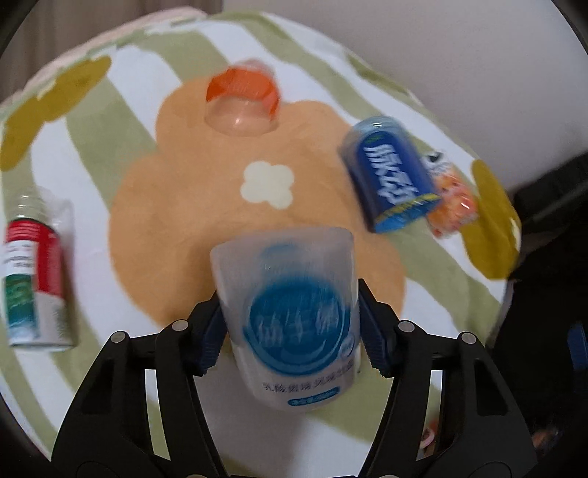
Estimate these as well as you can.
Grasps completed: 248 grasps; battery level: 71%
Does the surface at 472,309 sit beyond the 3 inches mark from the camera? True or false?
true
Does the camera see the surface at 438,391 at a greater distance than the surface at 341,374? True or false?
true
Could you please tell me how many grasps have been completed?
248 grasps have been completed.
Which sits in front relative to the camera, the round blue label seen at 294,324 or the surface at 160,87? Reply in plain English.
The round blue label seen at 294,324, by the look of it.
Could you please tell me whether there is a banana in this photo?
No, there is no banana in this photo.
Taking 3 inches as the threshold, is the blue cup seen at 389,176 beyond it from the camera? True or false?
true
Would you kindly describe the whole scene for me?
A black gripper holds a translucent white container with a round blue design on it. Around it, a blue can, a red, white and green can, and some orange items rest on a fabric with green and white stripes and large orange flowers. A plain pale surface and a dark area are visible off to the right.
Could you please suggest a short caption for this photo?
Gripper holding a container over patterned fabric
